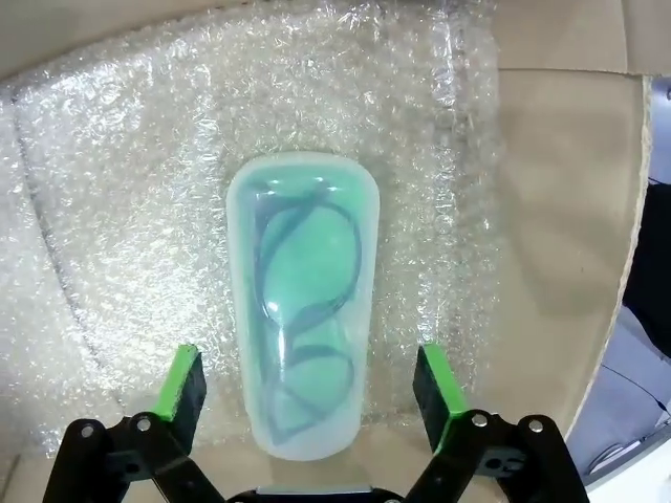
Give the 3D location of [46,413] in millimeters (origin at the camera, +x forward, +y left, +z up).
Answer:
(181, 189, -101)

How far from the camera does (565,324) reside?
129 mm

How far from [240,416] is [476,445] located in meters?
0.155

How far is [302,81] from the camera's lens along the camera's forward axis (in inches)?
5.77

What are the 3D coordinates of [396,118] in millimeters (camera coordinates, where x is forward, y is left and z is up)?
(158, -27, 62)

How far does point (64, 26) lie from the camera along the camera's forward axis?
3.58 inches

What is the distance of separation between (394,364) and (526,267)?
91 mm

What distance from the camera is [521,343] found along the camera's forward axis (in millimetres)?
157

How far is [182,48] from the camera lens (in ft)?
0.430

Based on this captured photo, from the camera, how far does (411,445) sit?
0.689ft

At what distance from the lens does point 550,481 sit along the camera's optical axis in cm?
7.1

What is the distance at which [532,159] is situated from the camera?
131mm

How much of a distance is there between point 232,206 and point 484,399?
0.165 m

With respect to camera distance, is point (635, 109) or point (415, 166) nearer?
point (635, 109)

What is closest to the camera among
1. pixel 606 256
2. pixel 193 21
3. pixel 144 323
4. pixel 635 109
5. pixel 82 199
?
pixel 635 109

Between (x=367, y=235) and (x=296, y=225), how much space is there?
29mm

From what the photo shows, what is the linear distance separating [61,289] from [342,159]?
0.154m

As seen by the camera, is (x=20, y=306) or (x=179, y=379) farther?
(x=20, y=306)

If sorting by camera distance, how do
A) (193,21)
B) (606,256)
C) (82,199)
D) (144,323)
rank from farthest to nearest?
(144,323) → (82,199) → (193,21) → (606,256)

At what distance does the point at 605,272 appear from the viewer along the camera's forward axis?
107 millimetres

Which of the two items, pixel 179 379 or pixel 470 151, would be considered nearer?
pixel 179 379

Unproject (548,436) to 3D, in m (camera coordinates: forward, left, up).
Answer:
(0.087, -0.060, -0.050)

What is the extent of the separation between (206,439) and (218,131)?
0.180 metres
